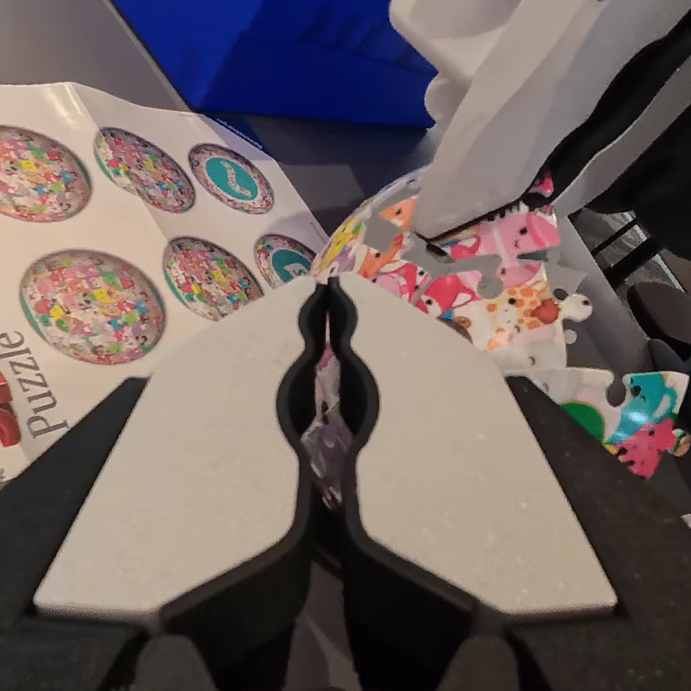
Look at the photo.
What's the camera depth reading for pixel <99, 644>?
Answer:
6.1cm
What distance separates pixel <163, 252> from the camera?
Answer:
22.5cm
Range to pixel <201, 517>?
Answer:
7.3cm
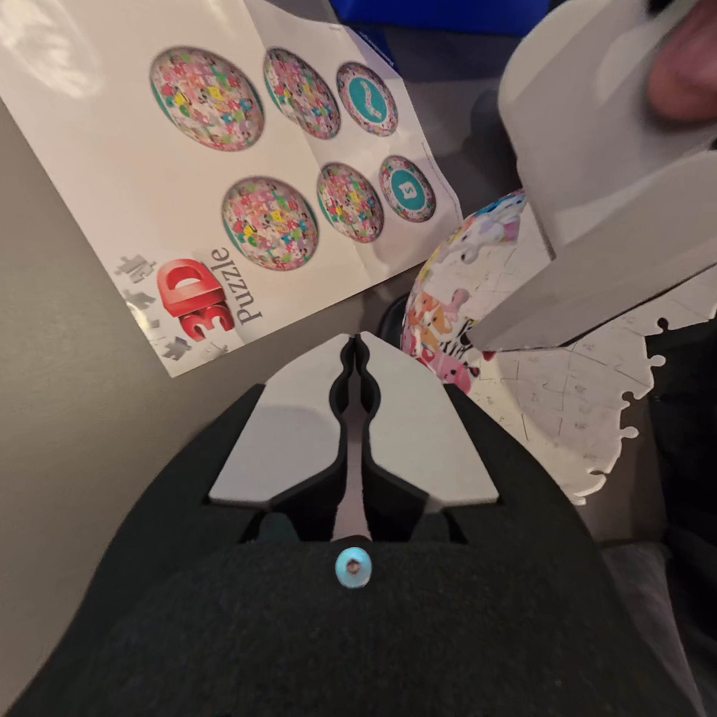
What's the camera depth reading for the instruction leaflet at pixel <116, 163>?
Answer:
11.4cm
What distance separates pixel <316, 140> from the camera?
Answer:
16.2cm
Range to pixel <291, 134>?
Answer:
15.3cm
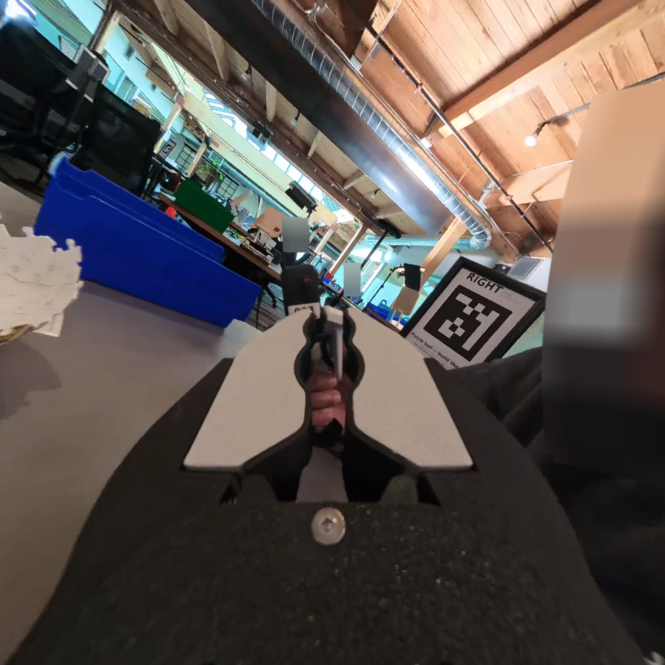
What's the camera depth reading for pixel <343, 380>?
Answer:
30.8cm
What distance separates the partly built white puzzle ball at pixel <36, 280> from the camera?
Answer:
21.7cm
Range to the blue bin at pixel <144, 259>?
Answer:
37.9cm
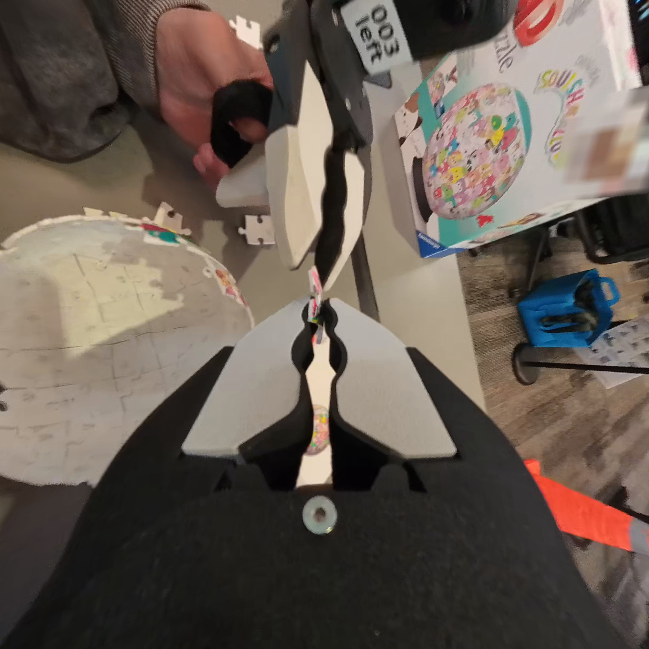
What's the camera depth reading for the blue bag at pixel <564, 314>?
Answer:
146.5cm
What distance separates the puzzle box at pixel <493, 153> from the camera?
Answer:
26.5cm
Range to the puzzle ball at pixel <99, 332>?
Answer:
18.6cm
